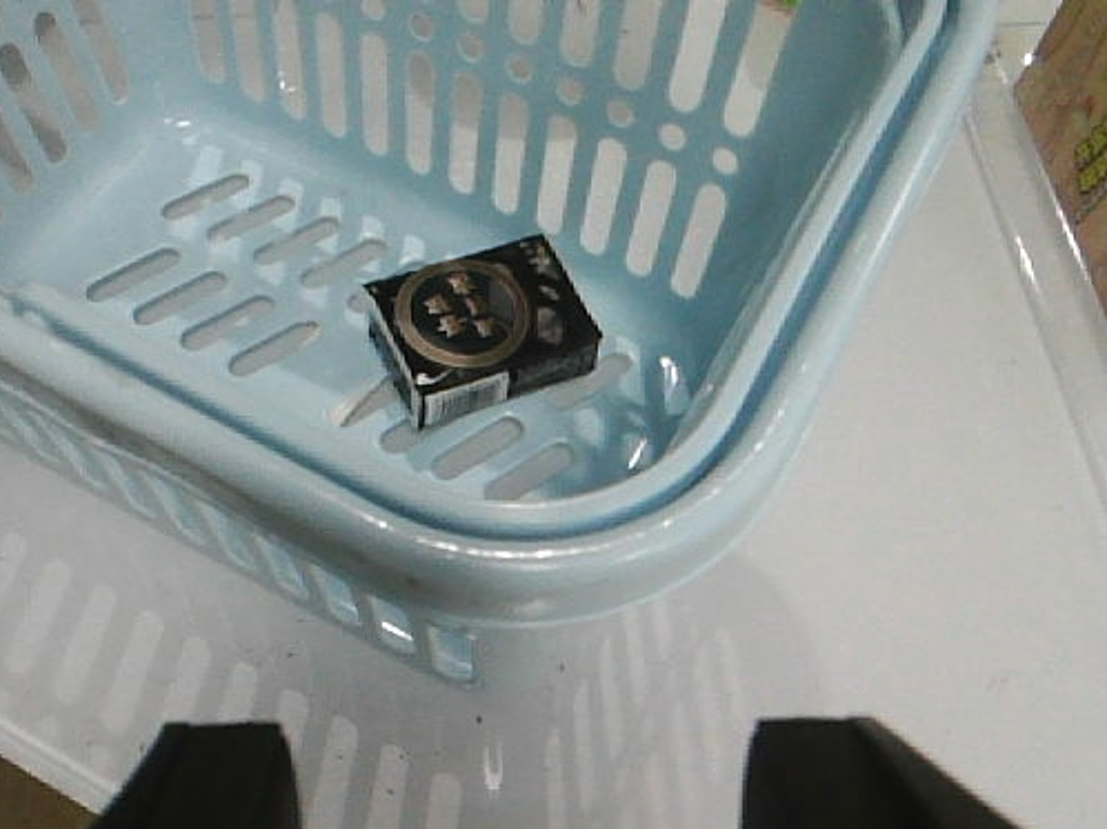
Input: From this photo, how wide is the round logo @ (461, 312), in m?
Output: approx. 0.048 m
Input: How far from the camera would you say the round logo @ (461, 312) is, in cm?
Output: approx. 40.0 cm
